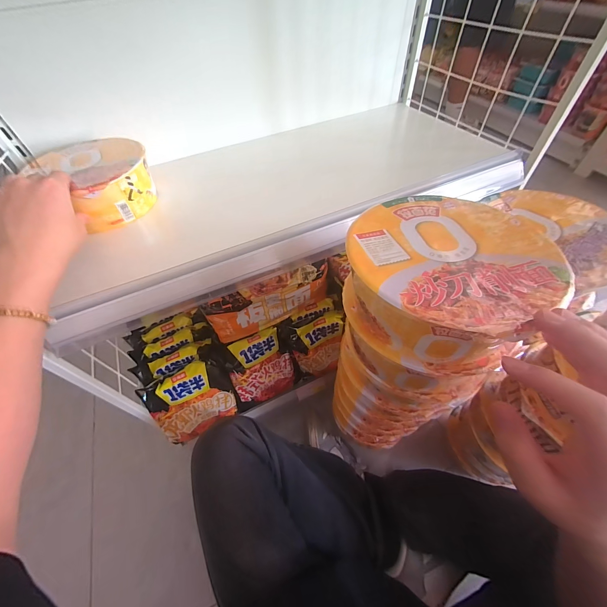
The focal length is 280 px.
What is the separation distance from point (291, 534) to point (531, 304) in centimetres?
45.9

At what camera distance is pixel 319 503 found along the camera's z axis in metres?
0.459

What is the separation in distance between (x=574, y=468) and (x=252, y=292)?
41.7cm

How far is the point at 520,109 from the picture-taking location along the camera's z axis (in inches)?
17.07

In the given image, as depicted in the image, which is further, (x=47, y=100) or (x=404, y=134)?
(x=404, y=134)

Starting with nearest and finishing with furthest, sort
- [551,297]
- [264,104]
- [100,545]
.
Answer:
[551,297], [264,104], [100,545]

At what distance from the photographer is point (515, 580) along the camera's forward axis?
1.376 feet

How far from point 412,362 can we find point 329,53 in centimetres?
56.5

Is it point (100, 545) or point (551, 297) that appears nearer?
point (551, 297)

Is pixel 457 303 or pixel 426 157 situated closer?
pixel 457 303

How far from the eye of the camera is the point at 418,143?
634 millimetres

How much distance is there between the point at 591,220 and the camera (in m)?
0.311

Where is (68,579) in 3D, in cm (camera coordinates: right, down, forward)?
(-45.0, 53.0, 53.3)

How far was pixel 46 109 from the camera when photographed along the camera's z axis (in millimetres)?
405

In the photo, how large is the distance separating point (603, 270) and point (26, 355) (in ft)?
1.808

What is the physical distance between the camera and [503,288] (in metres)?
0.192

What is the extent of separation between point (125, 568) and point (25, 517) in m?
0.227

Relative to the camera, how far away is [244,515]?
388mm

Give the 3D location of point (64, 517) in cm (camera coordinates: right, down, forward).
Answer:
(-51.2, 45.9, 59.5)

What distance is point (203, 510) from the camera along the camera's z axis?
404mm

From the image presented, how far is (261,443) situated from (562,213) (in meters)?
0.515

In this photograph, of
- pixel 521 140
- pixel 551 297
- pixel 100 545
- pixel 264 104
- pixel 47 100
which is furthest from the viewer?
pixel 100 545

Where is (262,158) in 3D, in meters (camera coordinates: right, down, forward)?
(-0.082, -0.293, 0.560)
